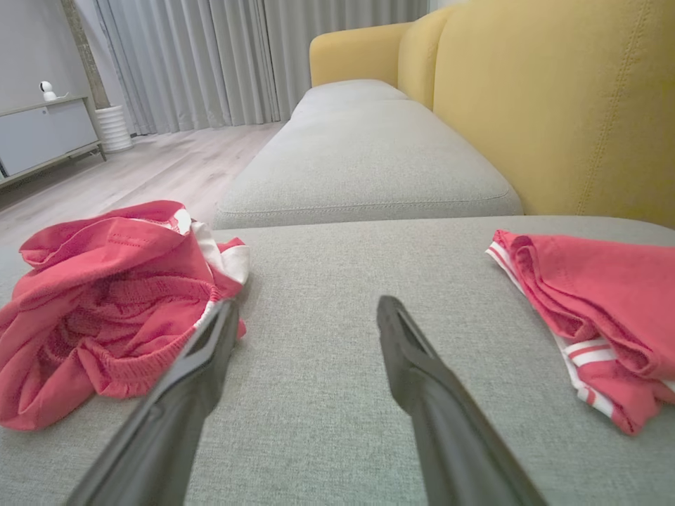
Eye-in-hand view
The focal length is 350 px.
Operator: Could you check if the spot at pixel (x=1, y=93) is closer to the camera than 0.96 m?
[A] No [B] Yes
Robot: A
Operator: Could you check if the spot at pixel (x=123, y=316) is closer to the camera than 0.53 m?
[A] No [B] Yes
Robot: B
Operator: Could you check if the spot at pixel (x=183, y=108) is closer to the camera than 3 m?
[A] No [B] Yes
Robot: A
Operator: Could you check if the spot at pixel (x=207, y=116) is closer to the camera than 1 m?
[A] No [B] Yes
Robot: A
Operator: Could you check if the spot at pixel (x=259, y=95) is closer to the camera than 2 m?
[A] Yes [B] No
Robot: B
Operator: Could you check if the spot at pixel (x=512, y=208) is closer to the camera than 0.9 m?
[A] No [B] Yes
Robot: B
